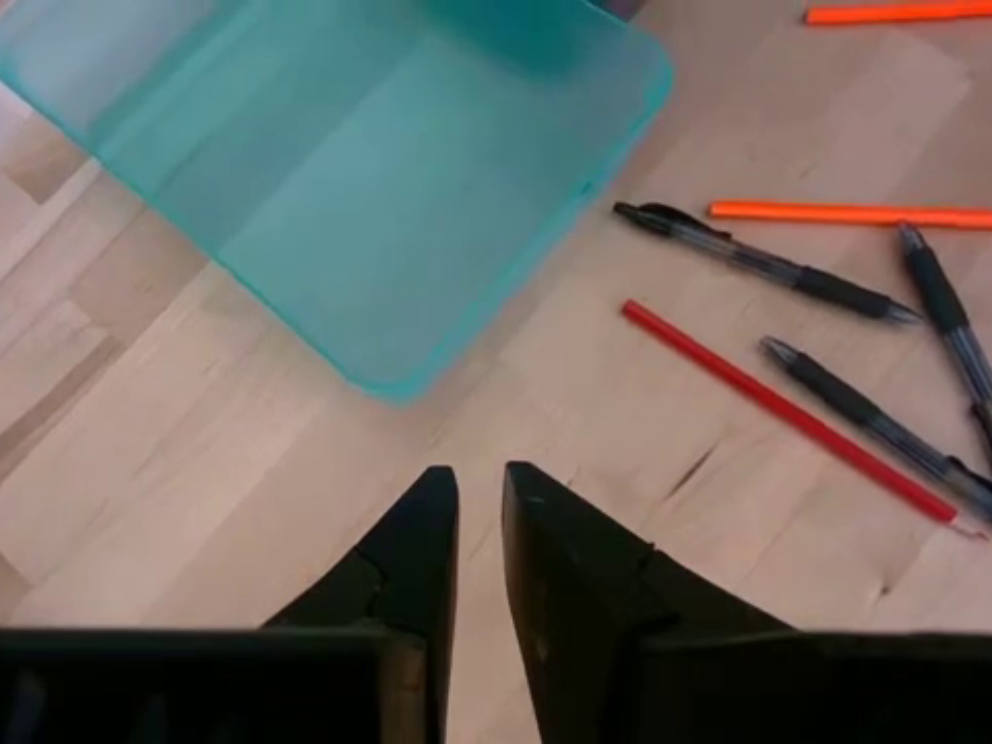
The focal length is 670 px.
[request] Is the teal tray at <333, 168> to the gripper's left or to its right?
Options: left | right
[reply] left
[request] if the hand moves 10 cm straight ahead, does it still fall short of the teal tray at <333, 168>
Options: No | Yes
[reply] Yes
[request] What is the up/down distance the TCP must travel in the tool frame to align with the teal tray at <333, 168>?
Options: up: 4.0 cm | down: 4.0 cm
[reply] up: 4.0 cm
